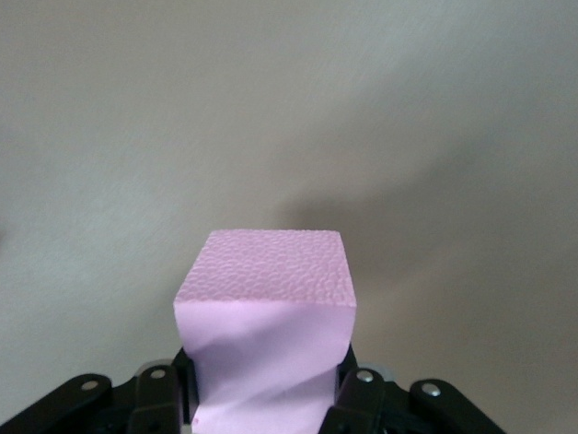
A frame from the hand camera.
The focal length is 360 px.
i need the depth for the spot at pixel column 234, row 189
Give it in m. It's roughly 0.246 metres from the lens.
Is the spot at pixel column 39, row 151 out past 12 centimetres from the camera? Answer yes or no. Yes
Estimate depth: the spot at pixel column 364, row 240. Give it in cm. That's 25.5 centimetres.
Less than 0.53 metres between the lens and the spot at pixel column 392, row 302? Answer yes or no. Yes
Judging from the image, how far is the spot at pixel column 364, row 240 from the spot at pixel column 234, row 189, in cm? About 9.9 centimetres apart.
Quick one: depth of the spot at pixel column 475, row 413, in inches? It's about 3.8 inches away.
